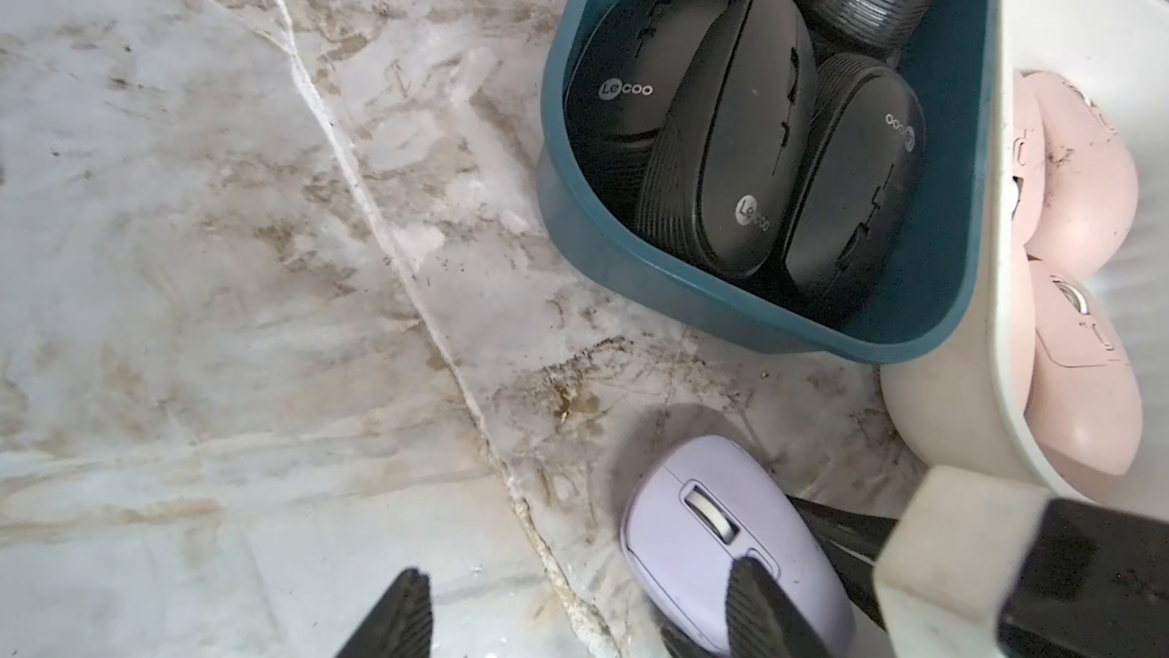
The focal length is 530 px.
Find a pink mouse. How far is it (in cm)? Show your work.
Pixel: (1084, 413)
Edge pixels: (1082, 465), (1086, 291)
Size in pixels = √((1086 - 1082)² + (465 - 291)²) = 174 px
Physical size ≈ 7.6 cm
Depth = focal length × physical size / size in pixels = 530 × 7.6 / 174 = 23.1 cm
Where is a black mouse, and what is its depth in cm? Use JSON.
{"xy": [728, 150], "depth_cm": 16.1}
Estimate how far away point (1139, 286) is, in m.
0.28
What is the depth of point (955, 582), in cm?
9.0
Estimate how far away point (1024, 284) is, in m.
0.24
